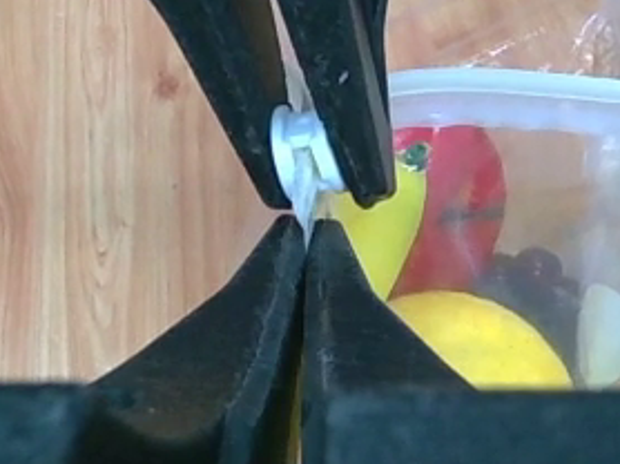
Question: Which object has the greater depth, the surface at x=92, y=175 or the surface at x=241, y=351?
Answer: The surface at x=92, y=175.

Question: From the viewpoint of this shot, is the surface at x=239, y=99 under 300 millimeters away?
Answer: Yep.

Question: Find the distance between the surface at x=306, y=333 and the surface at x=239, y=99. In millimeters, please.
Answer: 44 millimeters.

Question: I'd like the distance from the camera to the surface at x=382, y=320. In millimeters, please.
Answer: 100 millimeters.

